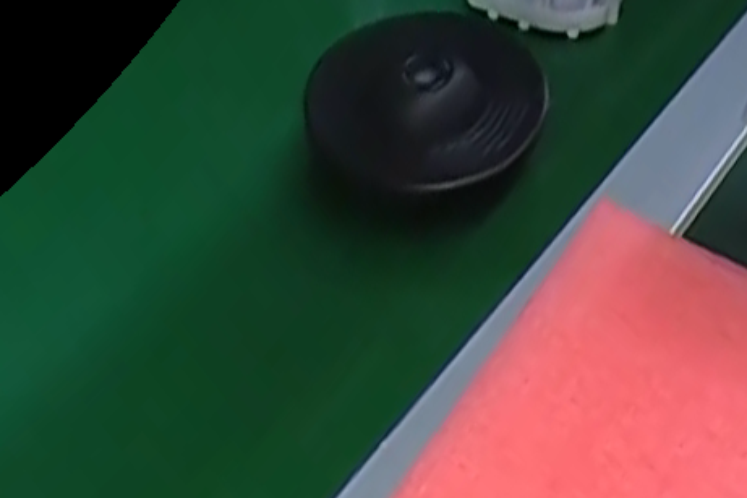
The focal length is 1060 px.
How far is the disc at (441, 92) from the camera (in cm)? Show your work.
Edge pixels: (304, 100), (548, 100)
Physical size ≈ 9.9 cm
Size in pixels = 548 - 304 = 244 px
Distance from the camera = focal length * physical size / size in pixels = 1060 * 9.9 / 244 = 43.0 cm
